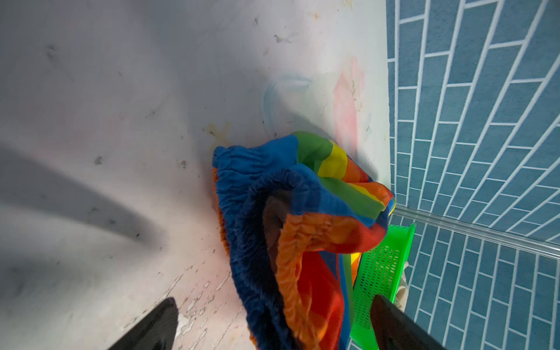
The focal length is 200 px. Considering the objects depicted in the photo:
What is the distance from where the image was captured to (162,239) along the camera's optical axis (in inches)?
4.51

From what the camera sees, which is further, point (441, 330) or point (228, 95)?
point (441, 330)

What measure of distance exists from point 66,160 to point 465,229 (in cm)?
102.8

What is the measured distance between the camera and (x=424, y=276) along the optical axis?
73.1 centimetres

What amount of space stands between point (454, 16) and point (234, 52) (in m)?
0.368

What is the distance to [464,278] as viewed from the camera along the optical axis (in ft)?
2.211

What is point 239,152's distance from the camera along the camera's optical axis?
0.125 meters

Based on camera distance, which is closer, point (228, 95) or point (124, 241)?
point (124, 241)

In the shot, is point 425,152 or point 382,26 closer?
point 382,26

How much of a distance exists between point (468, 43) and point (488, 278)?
0.724 m

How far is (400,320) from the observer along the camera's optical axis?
0.233ft

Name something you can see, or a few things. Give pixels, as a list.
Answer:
- gathered waistband (291, 239)

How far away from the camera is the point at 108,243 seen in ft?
0.311

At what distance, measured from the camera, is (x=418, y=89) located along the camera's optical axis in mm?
408

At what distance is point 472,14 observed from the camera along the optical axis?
27.9 cm

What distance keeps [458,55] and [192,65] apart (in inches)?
17.26

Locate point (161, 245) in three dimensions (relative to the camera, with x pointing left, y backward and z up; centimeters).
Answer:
(6.6, -11.5, -3.1)

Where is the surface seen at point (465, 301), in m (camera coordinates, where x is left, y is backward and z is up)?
(-0.645, -0.654, -0.351)
